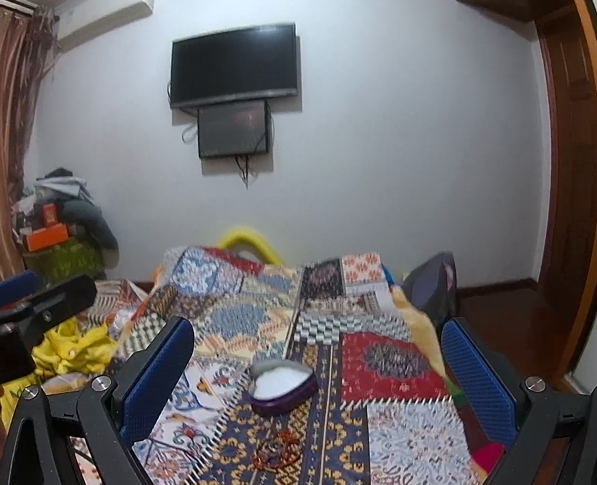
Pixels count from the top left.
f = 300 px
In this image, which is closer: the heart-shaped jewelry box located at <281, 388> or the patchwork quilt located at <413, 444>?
The patchwork quilt.
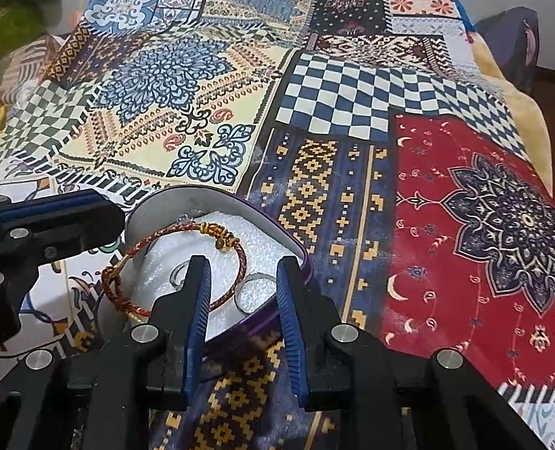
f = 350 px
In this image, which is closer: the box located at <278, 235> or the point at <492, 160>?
The box located at <278, 235>.
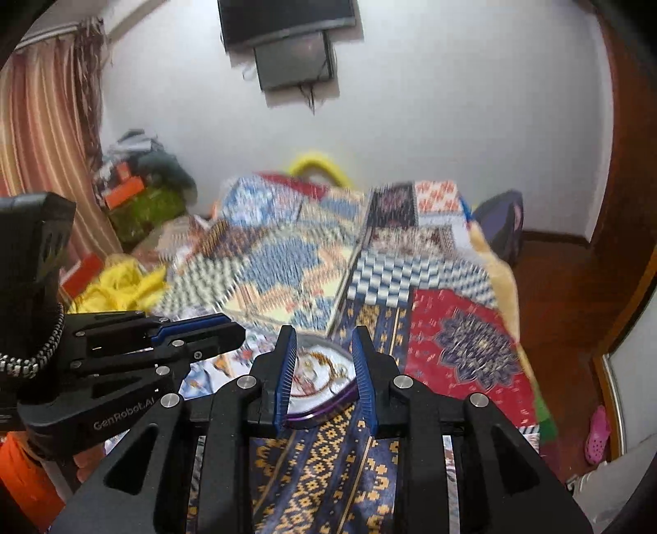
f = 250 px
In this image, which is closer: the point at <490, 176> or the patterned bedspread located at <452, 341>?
The patterned bedspread located at <452, 341>.
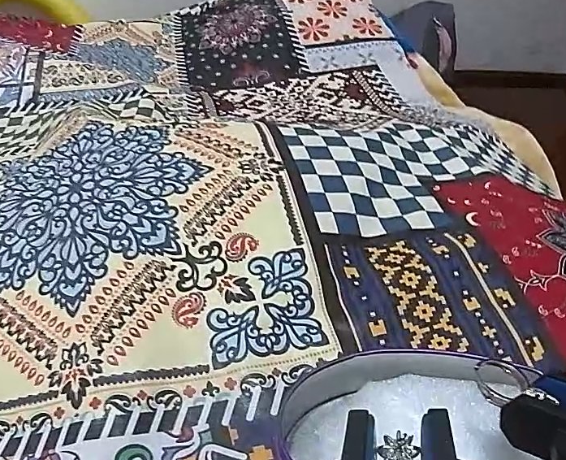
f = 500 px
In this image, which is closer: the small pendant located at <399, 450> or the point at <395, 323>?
The small pendant located at <399, 450>.
